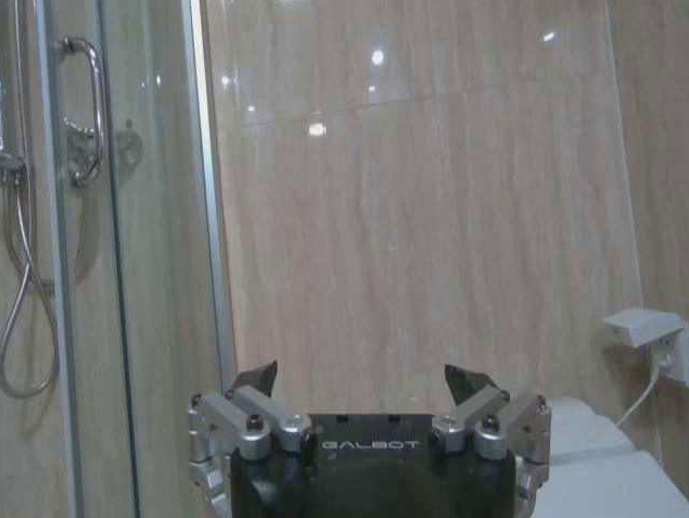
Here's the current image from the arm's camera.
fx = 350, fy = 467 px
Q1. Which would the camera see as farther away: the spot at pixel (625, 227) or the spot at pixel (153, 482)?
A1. spot at pixel (625, 227)

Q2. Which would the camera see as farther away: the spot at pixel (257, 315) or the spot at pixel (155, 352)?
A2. spot at pixel (257, 315)

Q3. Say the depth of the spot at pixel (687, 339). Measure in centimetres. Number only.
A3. 73.3

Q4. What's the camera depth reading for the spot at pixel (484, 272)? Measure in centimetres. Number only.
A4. 87.7

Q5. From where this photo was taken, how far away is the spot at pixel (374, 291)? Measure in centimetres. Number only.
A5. 86.7

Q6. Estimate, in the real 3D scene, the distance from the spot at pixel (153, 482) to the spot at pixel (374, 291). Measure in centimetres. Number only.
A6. 53.6

